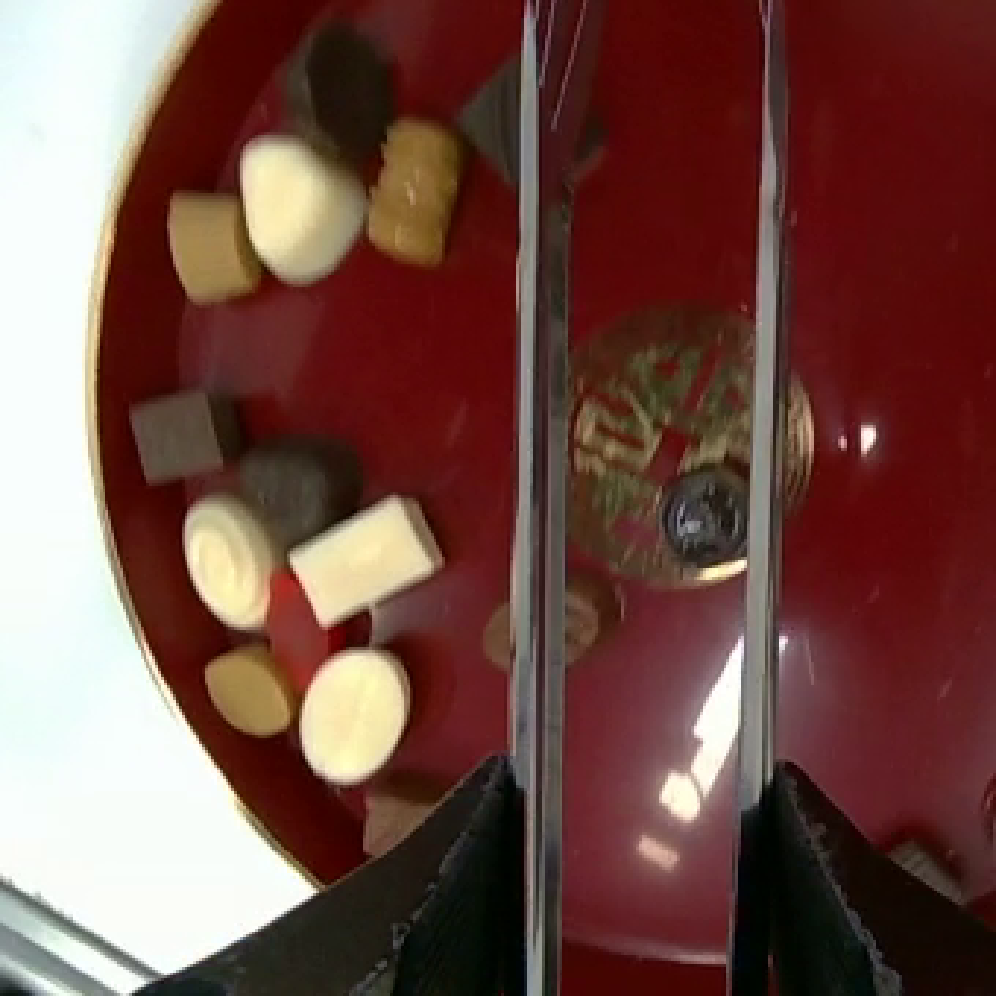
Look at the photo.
- Would it be wrong to say the gold emblem is in the right half of the picture?
A: no B: yes
- A: no
- Which way should the gold emblem slide to get closer to the centre of the photo, right or left?
A: left B: right
- A: left
